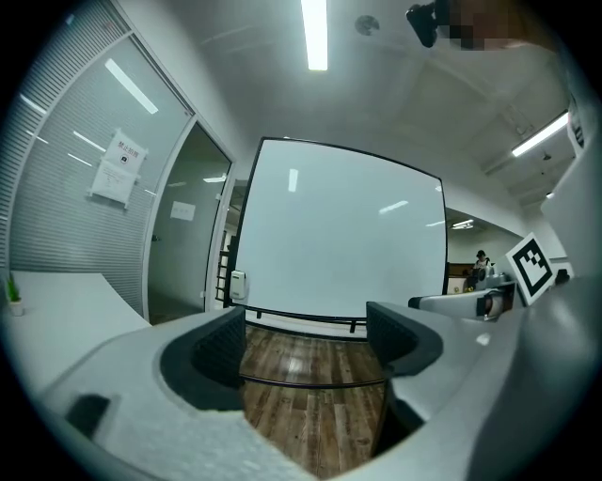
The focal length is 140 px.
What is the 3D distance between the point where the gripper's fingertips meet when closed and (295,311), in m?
0.559

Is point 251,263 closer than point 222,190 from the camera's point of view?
Yes

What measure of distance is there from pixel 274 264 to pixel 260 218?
0.220m

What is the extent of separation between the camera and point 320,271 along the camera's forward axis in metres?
0.615

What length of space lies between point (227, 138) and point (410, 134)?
2.794 m

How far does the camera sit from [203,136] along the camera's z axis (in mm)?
1249

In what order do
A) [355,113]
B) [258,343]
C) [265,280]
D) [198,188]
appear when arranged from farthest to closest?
[355,113] > [198,188] > [258,343] > [265,280]

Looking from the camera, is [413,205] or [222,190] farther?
[222,190]

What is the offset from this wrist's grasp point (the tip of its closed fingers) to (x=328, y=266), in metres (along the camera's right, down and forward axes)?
(0.106, 0.067, 0.508)

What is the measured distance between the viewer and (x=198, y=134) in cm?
117.5

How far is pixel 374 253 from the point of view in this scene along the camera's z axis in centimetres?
62.8

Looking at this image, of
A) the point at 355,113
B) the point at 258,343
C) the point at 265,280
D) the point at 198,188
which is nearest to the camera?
the point at 265,280

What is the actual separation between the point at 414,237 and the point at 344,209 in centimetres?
41.5

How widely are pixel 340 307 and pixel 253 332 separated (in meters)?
1.288

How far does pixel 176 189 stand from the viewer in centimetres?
113.5

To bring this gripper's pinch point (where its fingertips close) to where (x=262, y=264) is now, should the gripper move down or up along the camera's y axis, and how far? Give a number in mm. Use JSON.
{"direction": "down", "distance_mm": 58}

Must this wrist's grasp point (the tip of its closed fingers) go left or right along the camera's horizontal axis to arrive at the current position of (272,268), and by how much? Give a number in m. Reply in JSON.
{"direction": "left", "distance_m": 0.144}

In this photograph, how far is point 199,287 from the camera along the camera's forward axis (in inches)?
64.47

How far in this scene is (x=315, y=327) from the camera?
5.737 feet

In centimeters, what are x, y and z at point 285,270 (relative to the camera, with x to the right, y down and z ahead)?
(-7.7, 13.5, 61.3)

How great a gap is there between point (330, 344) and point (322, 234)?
1.417m

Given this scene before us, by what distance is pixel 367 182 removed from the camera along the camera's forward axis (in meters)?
0.662

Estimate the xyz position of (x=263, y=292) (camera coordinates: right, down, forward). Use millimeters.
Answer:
(-175, 239, 601)

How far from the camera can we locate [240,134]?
5.847 feet

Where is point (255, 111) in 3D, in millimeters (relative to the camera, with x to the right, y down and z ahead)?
(-749, -2021, 1718)

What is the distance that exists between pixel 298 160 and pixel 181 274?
5.779 feet
